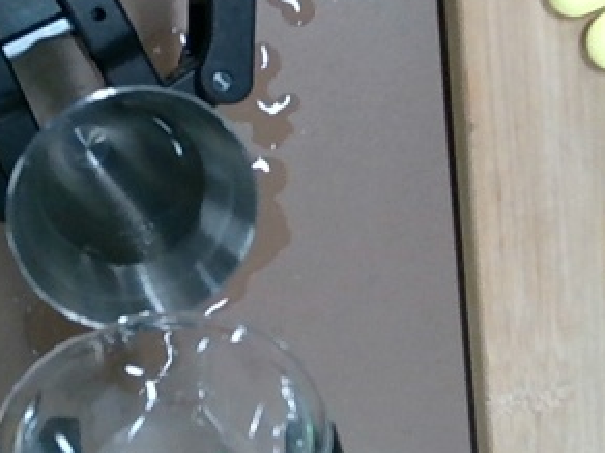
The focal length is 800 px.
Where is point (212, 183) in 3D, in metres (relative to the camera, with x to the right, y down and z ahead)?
(-0.018, -0.009, 0.159)

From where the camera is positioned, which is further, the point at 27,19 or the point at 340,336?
the point at 340,336

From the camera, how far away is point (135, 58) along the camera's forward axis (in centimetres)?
15.7

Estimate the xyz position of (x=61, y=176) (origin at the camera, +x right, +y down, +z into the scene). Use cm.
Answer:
(-4.7, -1.0, 15.2)

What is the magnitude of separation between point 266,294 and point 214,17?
160 mm

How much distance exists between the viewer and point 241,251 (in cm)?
16.5

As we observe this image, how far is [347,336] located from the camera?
0.323 m

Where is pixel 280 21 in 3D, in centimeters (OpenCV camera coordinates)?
(-0.8, -7.6, 29.1)

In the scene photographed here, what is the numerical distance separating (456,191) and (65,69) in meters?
0.155

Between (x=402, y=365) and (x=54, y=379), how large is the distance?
21.2 centimetres

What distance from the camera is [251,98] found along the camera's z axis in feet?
0.969

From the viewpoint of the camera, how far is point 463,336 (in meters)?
0.332

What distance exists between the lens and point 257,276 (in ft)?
1.020

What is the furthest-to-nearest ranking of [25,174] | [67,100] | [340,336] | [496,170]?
1. [340,336]
2. [496,170]
3. [67,100]
4. [25,174]

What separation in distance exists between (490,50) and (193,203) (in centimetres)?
16.6

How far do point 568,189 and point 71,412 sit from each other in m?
0.223

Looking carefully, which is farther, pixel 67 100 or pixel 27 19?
pixel 67 100

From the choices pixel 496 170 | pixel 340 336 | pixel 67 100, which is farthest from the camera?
pixel 340 336

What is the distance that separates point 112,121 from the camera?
0.150 metres

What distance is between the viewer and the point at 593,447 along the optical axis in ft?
1.095

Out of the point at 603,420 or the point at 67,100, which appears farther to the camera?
the point at 603,420

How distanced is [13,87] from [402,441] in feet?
0.783

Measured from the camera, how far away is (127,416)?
0.142 m
